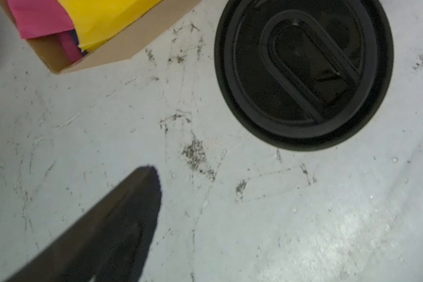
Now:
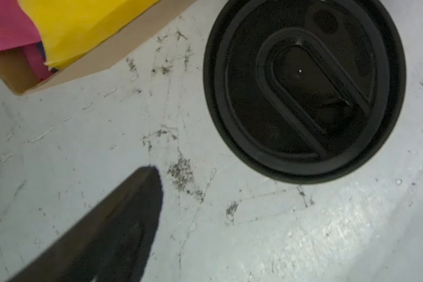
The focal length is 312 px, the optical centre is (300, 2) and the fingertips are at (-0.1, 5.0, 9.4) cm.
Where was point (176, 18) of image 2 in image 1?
[189, 12]
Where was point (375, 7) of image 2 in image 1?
out of view
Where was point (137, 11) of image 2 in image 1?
[157, 0]
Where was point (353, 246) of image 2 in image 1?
[354, 221]
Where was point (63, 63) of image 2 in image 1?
[94, 45]
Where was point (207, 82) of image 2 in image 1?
[217, 64]
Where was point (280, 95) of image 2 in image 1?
[281, 69]
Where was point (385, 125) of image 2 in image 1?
[376, 92]
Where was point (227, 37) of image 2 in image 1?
[234, 20]
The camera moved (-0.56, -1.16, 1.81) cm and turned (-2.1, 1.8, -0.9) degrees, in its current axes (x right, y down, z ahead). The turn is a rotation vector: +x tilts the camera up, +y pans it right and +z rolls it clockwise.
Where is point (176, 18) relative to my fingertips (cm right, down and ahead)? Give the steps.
Match in image 1: (189, 12)
Lens distortion: small
Corrected for the turn = (189, 12) rotated by (2.1, -1.8, 0.9) degrees = (178, -1)
Shift in y = -1 - 18 = -19 px
Pixels from centre = -1 - 2 = -3 px
Depth = (focal length * move down - pixels from centre * move ahead) / shift = (312 * (-1.16) - (-3) * 1.81) / (-19) = (-361.92 - (-5.43)) / (-19) = -356.49 / (-19) = 18.8 cm
Right of the camera = (x - centre x) * depth / focal length = (176 - 300) * 18.8 / 312 = -7.5 cm
Down from the camera = (y - centre y) * depth / focal length = (18 - 2) * 18.8 / 312 = 1.0 cm
Offset = (right, down, depth) - fingertips = (-7.5, 1.0, 18.8) - (-0.1, 5.0, 9.4) = (-7.4, -4.0, 9.4) cm
Would the fingertips close on that exact spot? no
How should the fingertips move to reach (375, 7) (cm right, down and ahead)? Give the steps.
Match in image 1: out of view, so can't triangulate
Depth ≈ 13.3 cm
Right of the camera = (x - centre x) * depth / focal length = (375 - 300) * 13.3 / 312 = 3.2 cm
Down from the camera = (y - centre y) * depth / focal length = (7 - 2) * 13.3 / 312 = 0.2 cm
Offset = (right, down, depth) - fingertips = (3.2, 0.2, 13.3) - (-0.1, 5.0, 9.4) = (3.3, -4.8, 3.9) cm
Would the fingertips close on that exact spot? no
